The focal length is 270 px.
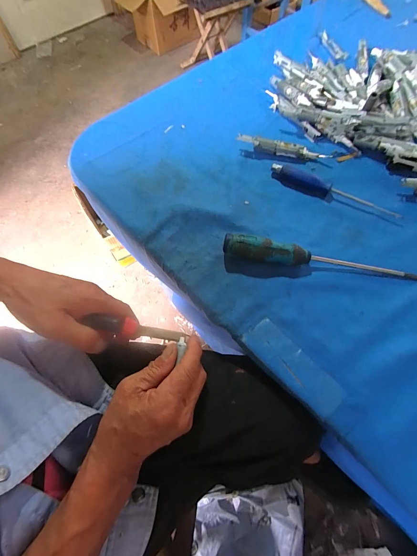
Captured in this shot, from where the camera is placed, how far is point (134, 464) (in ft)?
0.86

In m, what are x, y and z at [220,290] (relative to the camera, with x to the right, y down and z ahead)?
(0.014, 0.015, 0.331)

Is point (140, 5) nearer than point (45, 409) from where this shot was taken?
No

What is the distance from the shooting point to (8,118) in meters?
1.44

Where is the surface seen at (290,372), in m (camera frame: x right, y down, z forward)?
(0.089, 0.102, 0.290)

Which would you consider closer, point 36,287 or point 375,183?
point 36,287

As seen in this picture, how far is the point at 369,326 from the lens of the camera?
308 millimetres

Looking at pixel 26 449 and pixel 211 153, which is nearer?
pixel 26 449

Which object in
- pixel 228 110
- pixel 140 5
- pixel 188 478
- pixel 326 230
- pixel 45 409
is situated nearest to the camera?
pixel 45 409

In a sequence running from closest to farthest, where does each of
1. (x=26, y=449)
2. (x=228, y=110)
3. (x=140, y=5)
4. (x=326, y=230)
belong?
1. (x=26, y=449)
2. (x=326, y=230)
3. (x=228, y=110)
4. (x=140, y=5)

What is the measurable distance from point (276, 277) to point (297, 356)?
0.10 meters

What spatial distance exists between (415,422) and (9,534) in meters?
0.39

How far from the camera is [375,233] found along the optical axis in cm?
36.5

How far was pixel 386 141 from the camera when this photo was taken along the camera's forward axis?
40.7cm

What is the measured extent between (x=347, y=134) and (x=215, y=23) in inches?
56.38

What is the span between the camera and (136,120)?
1.528 ft

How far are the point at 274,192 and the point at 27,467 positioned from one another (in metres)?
0.42

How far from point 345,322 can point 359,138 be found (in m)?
0.30

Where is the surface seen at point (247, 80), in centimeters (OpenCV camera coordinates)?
(7.5, -37.8, 51.4)

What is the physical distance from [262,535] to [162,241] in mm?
829

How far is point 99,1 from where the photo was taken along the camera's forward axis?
1770 mm

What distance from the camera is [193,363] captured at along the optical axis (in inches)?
10.94

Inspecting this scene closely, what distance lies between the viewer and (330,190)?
38.5 cm
